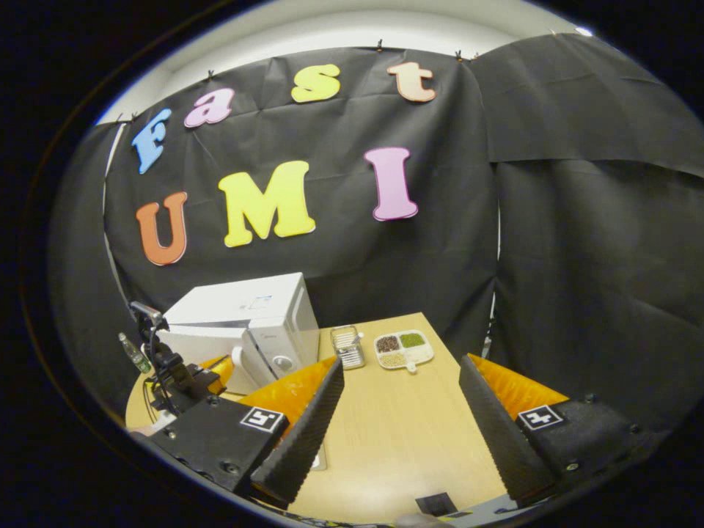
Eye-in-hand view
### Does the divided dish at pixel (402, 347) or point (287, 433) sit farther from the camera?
the divided dish at pixel (402, 347)

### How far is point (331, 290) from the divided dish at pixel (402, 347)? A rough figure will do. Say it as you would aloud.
thirty-nine centimetres

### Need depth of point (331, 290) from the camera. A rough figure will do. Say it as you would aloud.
ninety-three centimetres

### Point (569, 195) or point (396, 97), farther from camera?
point (396, 97)

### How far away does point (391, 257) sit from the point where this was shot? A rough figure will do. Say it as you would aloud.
ninety-one centimetres

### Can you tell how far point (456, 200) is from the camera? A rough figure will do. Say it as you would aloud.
eighty-five centimetres

